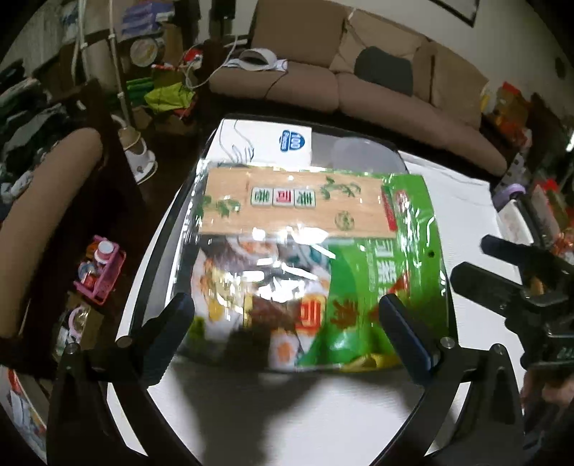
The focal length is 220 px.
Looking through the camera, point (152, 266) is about 169 mm away.
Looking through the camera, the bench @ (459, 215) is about 432 mm away.
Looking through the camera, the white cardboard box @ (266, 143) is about 280 mm away.
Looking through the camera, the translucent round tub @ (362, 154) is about 298 mm away.
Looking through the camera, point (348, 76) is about 1004 mm away.
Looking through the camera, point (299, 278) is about 200 mm away.
